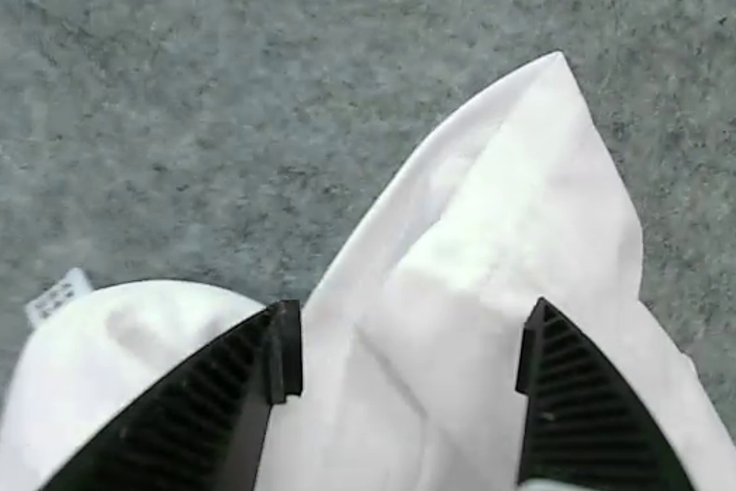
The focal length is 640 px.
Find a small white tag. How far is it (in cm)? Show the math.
Pixel: (56, 297)
Edge pixels: (27, 316), (86, 276)
Span in the image = √((86 − 27)² + (316 − 276)²) = 71 px
Physical span ≈ 1.6 cm
Distance from the camera = focal length × physical span ÷ span in the image = 640 × 1.6 ÷ 71 = 14.4 cm
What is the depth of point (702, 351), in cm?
18.4
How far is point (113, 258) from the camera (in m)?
0.150
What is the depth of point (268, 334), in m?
0.116
